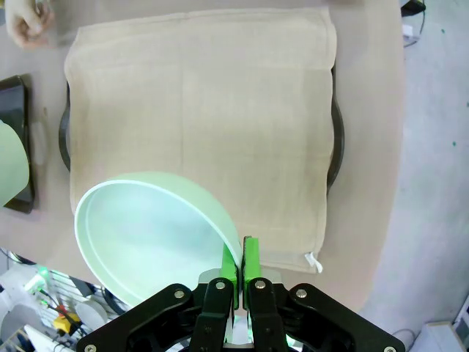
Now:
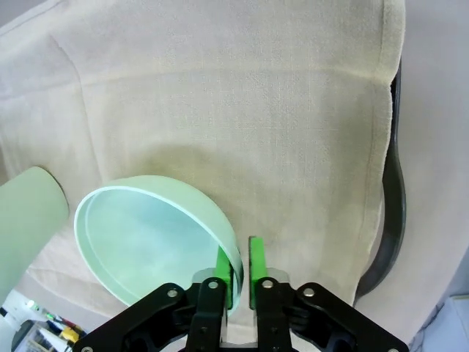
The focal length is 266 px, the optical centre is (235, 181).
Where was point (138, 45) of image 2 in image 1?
[219, 51]
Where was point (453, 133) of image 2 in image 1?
[367, 99]
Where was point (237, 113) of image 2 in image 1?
[263, 85]
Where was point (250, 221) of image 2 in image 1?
[265, 142]
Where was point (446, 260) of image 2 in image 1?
[383, 181]
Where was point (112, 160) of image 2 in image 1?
[191, 108]
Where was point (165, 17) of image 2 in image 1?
[237, 40]
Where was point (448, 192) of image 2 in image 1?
[371, 132]
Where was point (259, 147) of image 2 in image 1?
[272, 102]
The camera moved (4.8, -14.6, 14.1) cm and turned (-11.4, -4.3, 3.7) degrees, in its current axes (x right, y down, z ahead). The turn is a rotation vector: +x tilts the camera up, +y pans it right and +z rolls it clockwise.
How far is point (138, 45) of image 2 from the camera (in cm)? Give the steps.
Same point in image 1: (219, 51)
Lens distortion: too large to triangulate
Depth by eye ≈ 14.0 cm
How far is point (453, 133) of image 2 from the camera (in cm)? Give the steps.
Same point in image 1: (367, 99)
Lens distortion: too large to triangulate
Depth by eye ≈ 12.7 cm
